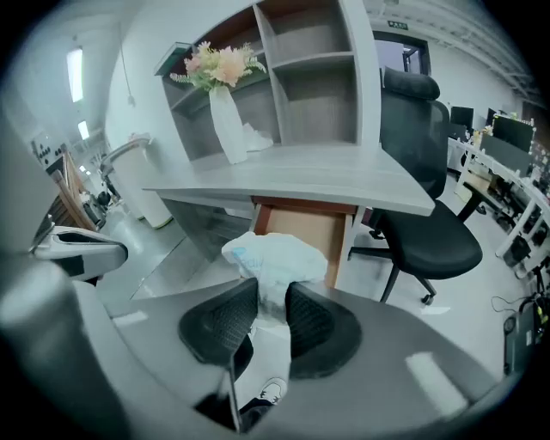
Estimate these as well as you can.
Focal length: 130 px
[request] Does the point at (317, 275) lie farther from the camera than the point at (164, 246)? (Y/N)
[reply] N
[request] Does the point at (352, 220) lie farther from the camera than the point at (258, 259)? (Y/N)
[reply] Y
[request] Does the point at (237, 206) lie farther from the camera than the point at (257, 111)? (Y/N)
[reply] N
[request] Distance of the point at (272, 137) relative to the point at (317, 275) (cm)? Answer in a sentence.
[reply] They're about 59.2 cm apart.
